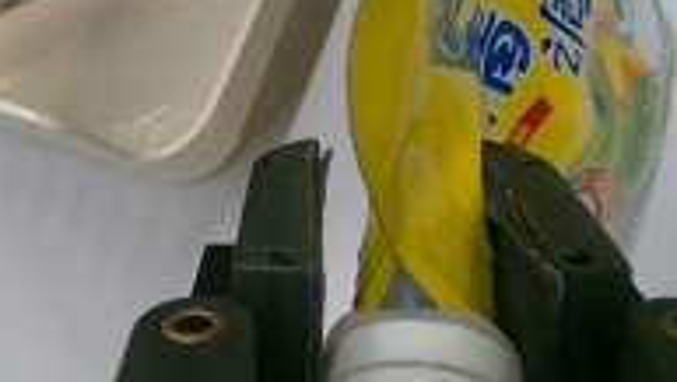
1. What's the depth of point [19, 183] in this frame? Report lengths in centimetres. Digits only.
28.0
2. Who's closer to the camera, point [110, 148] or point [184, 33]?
point [110, 148]
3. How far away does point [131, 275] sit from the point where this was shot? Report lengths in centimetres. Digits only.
26.6
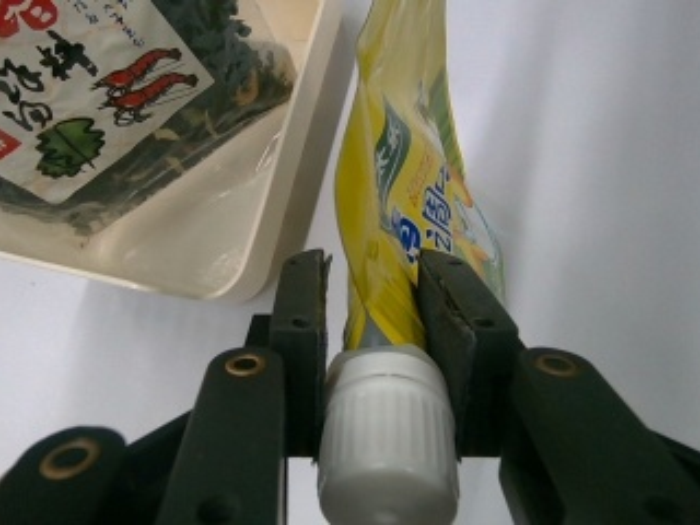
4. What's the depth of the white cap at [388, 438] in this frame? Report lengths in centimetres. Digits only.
7.2
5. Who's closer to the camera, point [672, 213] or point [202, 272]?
point [672, 213]
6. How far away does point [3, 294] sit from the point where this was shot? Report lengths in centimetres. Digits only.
31.7
